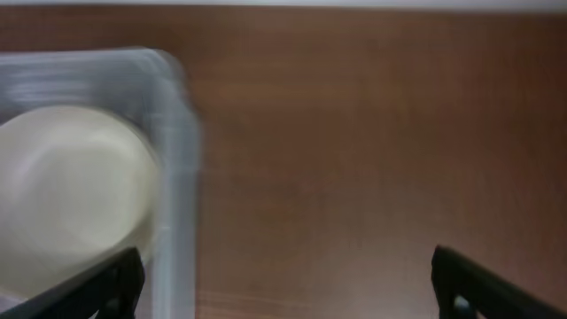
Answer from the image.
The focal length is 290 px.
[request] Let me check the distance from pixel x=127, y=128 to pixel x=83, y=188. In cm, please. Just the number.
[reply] 10.1
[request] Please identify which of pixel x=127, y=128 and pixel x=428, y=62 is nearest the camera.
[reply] pixel x=127, y=128
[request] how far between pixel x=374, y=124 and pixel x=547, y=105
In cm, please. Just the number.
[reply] 23.8
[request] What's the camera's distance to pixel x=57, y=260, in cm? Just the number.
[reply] 31.9
